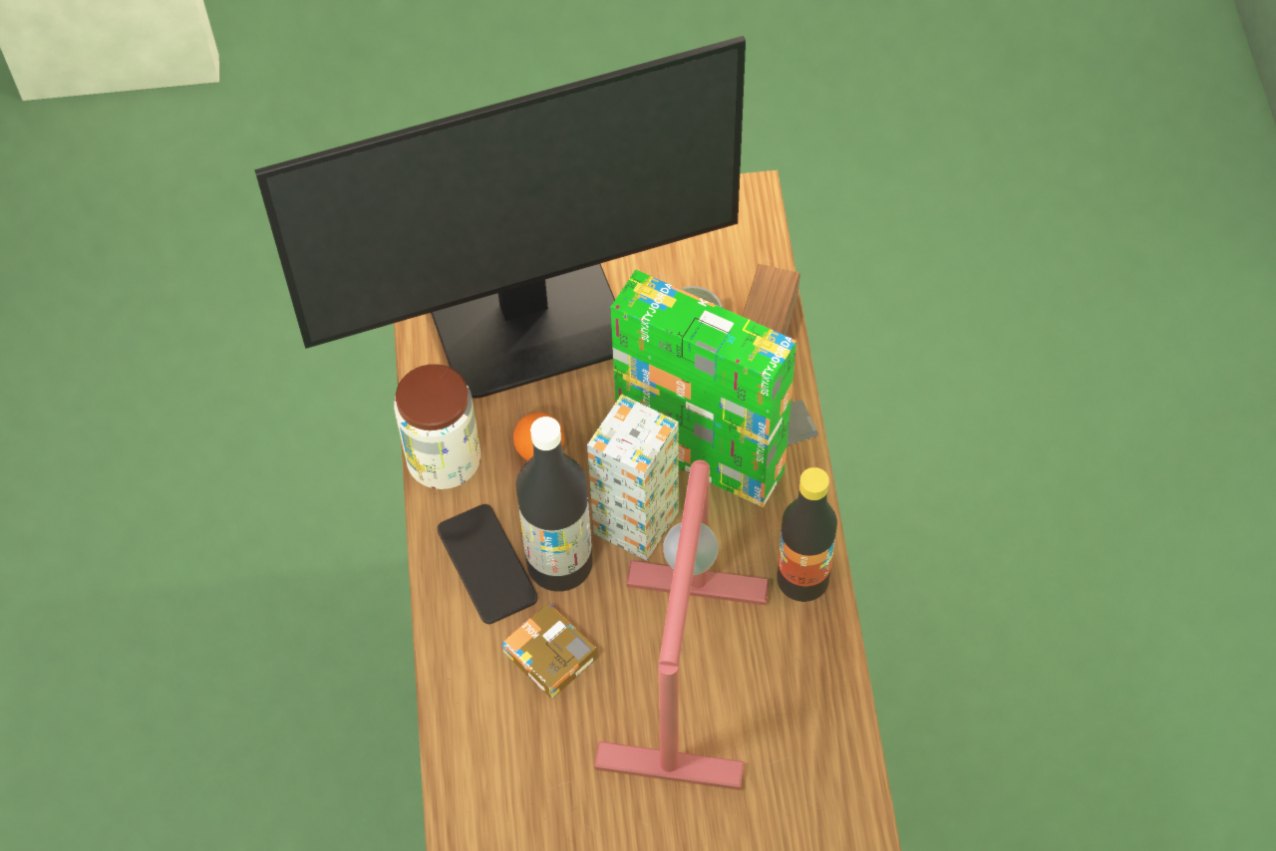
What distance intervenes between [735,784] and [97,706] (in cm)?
121.1

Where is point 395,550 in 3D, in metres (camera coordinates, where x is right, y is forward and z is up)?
(-0.370, 3.184, -0.191)

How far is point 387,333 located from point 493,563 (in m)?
1.066

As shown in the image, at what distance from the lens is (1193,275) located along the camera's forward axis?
11.211ft

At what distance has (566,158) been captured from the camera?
2314mm

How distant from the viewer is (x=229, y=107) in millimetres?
3629

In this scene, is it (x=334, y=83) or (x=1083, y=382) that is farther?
(x=334, y=83)

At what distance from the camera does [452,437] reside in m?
2.355

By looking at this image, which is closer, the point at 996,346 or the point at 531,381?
the point at 531,381

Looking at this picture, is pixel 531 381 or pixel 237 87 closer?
pixel 531 381

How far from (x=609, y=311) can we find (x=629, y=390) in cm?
22.2

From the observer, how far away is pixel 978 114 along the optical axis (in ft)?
11.793

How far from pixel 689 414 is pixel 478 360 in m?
0.321

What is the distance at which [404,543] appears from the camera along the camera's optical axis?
3189mm

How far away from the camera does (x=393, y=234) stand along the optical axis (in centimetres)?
232.4

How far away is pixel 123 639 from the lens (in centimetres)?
311.5

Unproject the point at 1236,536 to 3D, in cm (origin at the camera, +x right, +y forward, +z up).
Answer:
(91.0, 317.3, -16.9)
